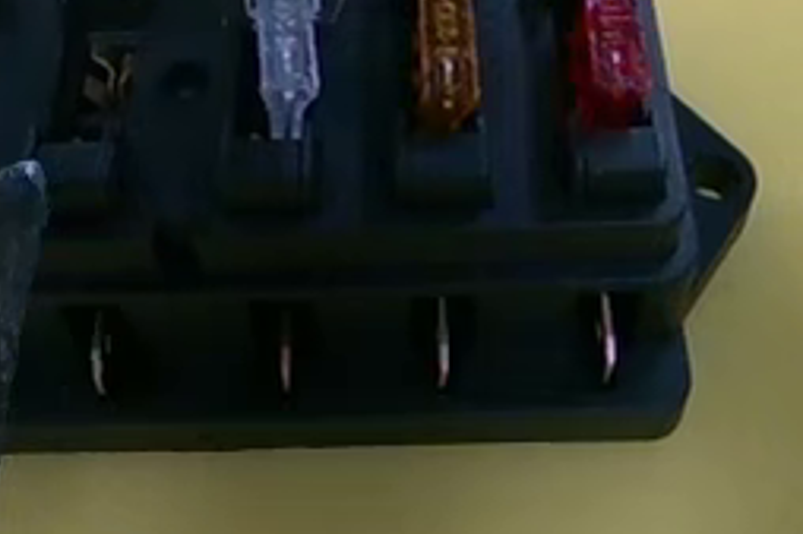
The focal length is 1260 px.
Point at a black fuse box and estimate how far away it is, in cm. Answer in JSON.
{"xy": [371, 279], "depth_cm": 10.6}
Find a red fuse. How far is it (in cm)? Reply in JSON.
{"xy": [611, 58], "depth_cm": 10.8}
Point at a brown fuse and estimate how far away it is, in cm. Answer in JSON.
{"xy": [444, 45], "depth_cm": 10.9}
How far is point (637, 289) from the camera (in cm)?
10.5
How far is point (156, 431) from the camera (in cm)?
11.8
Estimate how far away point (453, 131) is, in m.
0.11
